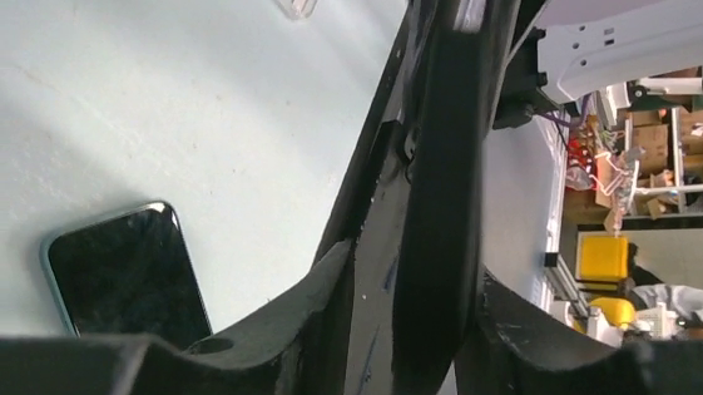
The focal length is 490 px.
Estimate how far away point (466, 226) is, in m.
0.092
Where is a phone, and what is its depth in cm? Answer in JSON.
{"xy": [120, 277], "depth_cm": 26.0}
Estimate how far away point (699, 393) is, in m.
0.032
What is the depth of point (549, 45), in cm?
45.7
